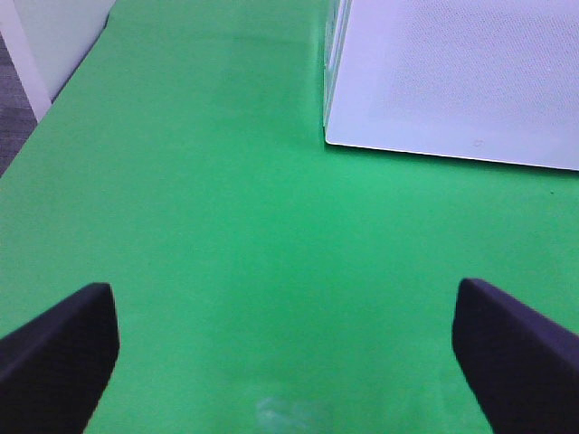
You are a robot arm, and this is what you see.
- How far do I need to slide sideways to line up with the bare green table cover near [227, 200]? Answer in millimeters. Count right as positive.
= -62
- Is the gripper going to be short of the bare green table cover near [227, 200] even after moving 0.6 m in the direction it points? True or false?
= False.
